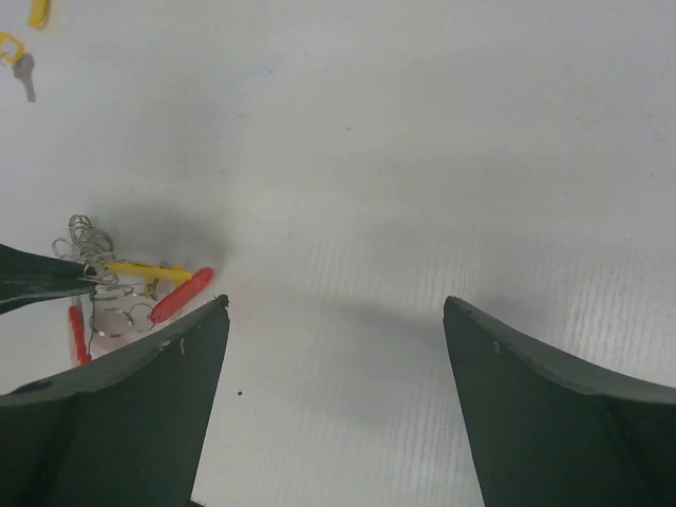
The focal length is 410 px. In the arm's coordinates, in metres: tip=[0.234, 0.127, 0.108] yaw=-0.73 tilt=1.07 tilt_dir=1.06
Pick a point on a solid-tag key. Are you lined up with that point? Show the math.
Solid-tag key: at (24, 66)
Spot straight below the gripper: (398, 312)
Error right in the picture ≈ -0.358 m
Error up in the picture ≈ 0.238 m
Picture right, in the arm's axes = (cos(yaw), sin(yaw)) = (cos(-0.73), sin(-0.73)) = (0.745, -0.667)
Picture up, in the arm's axes = (-sin(yaw), cos(yaw)) = (0.667, 0.745)
Move = error right × picture right + error up × picture up = -0.358 × (0.745, -0.667) + 0.238 × (0.667, 0.745) = (-0.108, 0.416) m
Target = tip + move = (0.234, 0.127) + (-0.108, 0.416) = (0.126, 0.543) m
Length of the move = √((-0.108)² + 0.416²) = 0.430 m
Lined up (within 0.02 m)? 0.430 ≥ 0.02, so no
